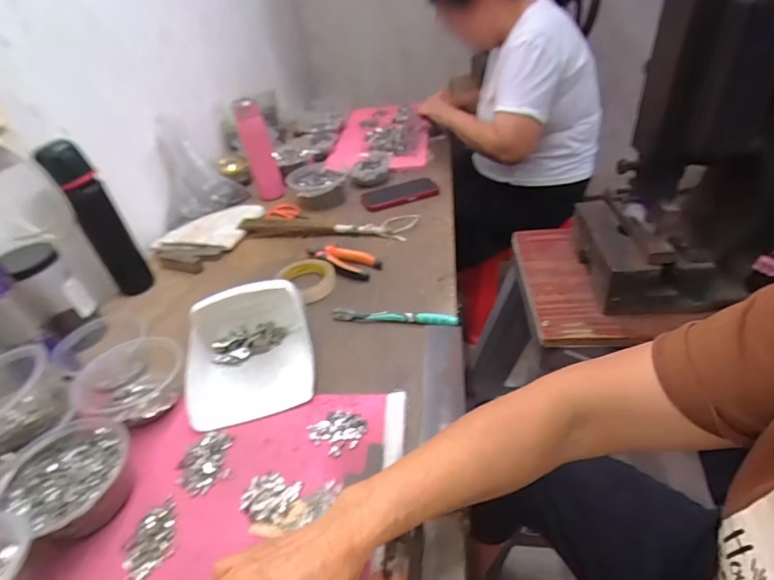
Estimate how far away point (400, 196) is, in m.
0.938
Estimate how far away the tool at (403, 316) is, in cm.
60.6
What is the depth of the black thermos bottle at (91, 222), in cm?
67.8
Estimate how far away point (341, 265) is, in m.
0.729
